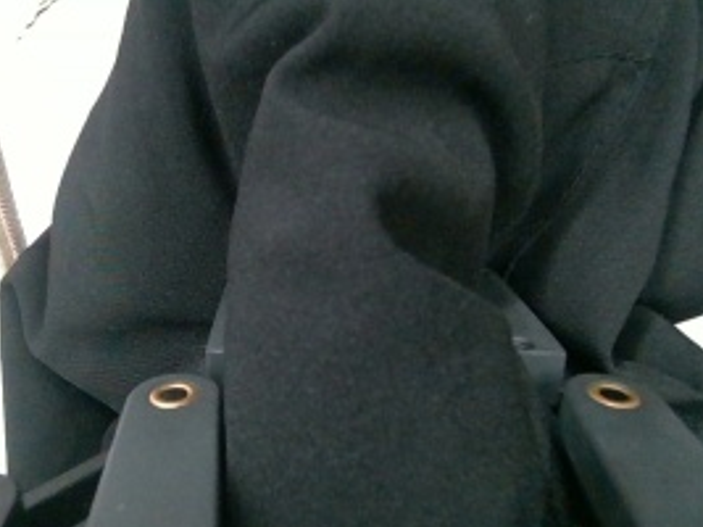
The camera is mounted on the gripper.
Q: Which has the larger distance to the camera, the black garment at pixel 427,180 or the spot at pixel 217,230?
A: The spot at pixel 217,230
